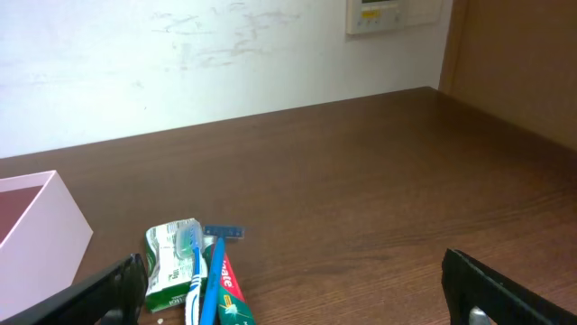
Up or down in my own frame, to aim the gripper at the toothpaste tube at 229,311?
Down
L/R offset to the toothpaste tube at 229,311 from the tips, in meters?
Left by 0.048 m
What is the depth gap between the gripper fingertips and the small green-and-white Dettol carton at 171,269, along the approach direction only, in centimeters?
12.9 cm
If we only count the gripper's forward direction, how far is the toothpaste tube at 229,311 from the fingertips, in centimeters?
9.7 cm
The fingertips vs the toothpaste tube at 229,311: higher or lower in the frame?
Higher
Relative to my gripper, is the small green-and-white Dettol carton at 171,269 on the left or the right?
Left
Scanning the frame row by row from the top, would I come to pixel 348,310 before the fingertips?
No
